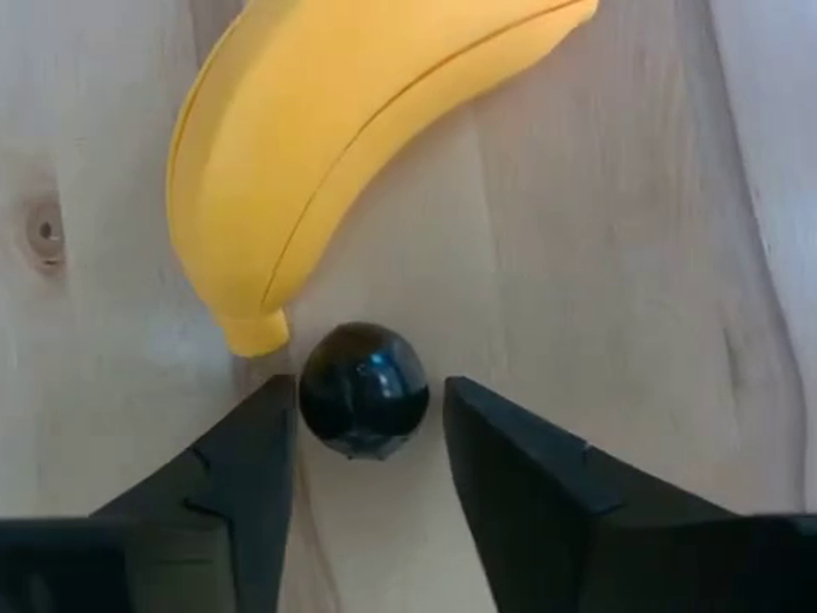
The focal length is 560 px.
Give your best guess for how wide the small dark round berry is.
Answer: 2.3 cm
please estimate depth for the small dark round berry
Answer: 9.4 cm
